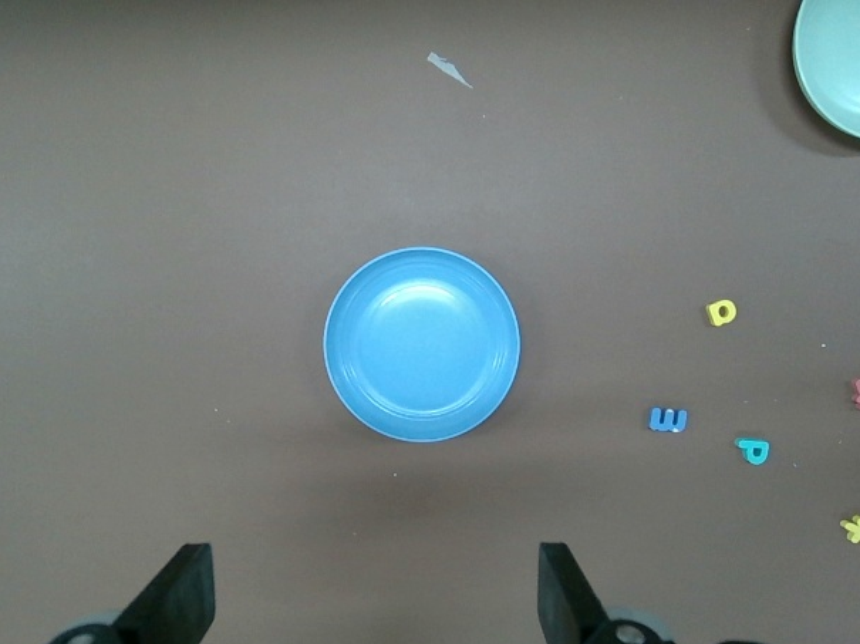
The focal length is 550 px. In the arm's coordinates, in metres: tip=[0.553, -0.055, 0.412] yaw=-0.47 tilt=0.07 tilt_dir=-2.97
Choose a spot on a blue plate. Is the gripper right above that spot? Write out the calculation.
Blue plate: pixel (422, 344)
Where the gripper would land: (424, 356)
Offset right in the picture ~ -0.002 m
Offset up in the picture ~ 0.013 m
Picture right, in the arm's axes = (cos(yaw), sin(yaw)) = (cos(-0.47), sin(-0.47)) = (0.892, -0.453)
Picture up, in the arm's axes = (-sin(yaw), cos(yaw)) = (0.453, 0.892)
Move = offset right * picture right + offset up * picture up = -0.002 * (0.892, -0.453) + 0.013 * (0.453, 0.892) = (0.004, 0.013) m
Goal = tip + move = (0.553, -0.055) + (0.004, 0.013) = (0.557, -0.042) m
Length of the move = sqrt(0.004**2 + 0.013**2) = 0.014 m
Lined up (within 0.02 m)? 0.014 < 0.02, so yes
